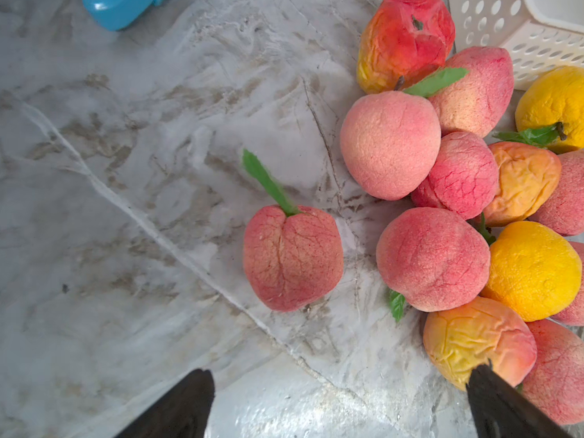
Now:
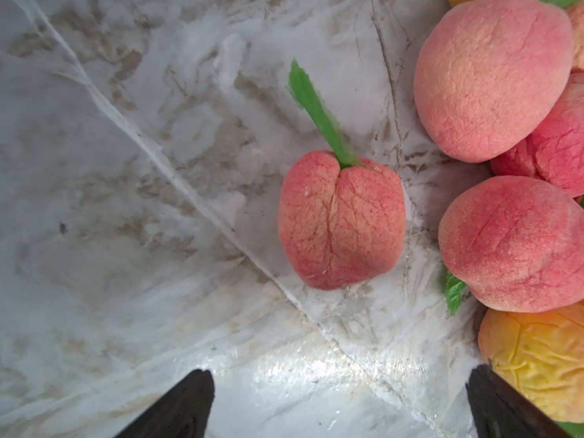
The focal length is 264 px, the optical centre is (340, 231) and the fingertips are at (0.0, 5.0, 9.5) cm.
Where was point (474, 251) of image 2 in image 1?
[397, 266]
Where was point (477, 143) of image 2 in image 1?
[388, 187]
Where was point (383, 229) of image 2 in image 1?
[320, 256]
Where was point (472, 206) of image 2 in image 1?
[392, 232]
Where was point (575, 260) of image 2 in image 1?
[464, 263]
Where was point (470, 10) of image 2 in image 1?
[366, 103]
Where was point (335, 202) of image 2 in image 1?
[282, 241]
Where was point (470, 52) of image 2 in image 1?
[369, 129]
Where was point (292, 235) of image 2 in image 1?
[252, 269]
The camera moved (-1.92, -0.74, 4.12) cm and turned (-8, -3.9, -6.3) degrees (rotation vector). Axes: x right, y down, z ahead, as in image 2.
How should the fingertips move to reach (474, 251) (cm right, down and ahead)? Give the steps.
Match in image 1: (397, 266)
Lens distortion: small
Corrected for the turn = (397, 266) rotated by (8, 3.9, 6.3) degrees = (413, 236)
Parallax in x = 413 − 474 = -61 px
Pixels from centre = 413 − 340 = 73 px
Depth = (focal length × move right − pixels from centre × move ahead) / parallax = (264 × (-1.92) − 73 × 4.12) / (-61) = (-506.88 − 300.76) / (-61) = -807.64 / (-61) = 13.2 cm
Right of the camera = (x − centre x) × depth / focal length = (474 − 340) × 13.2 / 264 = 6.7 cm
Down from the camera = (y − centre y) × depth / focal length = (251 − 231) × 13.2 / 264 = 1.0 cm
Offset = (right, down, depth) − fingertips = (6.7, 1.0, 13.2) − (0.0, 5.0, 9.5) = (6.7, -4.0, 3.7) cm
If I closed now, would that point be between the fingertips? no
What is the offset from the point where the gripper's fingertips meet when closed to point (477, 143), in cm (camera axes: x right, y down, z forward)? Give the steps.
Match in image 1: (388, 187)
Lens distortion: small
Corrected for the turn = (388, 187) rotated by (8, 3.9, 6.3) degrees = (416, 154)
Parallax in x = 416 − 477 = -61 px
Pixels from centre = 416 − 340 = 76 px
Depth = (focal length × move right − pixels from centre × move ahead) / parallax = (264 × (-1.92) − 76 × 4.12) / (-61) = (-506.88 − 313.12) / (-61) = -820 / (-61) = 13.4 cm
Right of the camera ≈ 7.0 cm
Down from the camera ≈ -4.2 cm
Offset = (right, down, depth) − fingertips = (7.0, -4.2, 13.4) − (0.0, 5.0, 9.5) = (7.0, -9.2, 3.9) cm
If I closed now, would that point be between the fingertips? no
